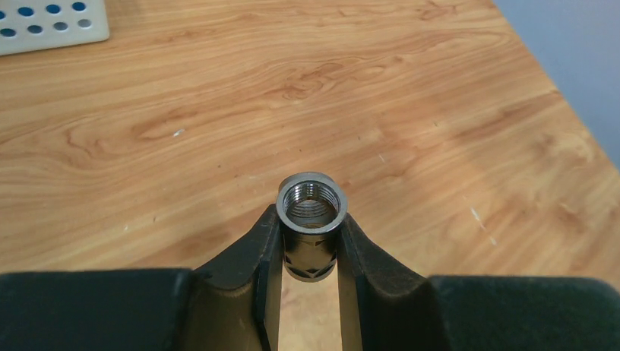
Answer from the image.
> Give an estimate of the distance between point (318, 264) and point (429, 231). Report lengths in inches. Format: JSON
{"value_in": 8.0}
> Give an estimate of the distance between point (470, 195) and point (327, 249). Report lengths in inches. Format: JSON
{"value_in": 10.4}
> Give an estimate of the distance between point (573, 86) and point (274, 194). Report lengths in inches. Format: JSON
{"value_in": 21.4}
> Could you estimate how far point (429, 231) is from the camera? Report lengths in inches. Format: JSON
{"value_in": 11.8}
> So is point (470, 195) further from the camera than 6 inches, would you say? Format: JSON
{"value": true}
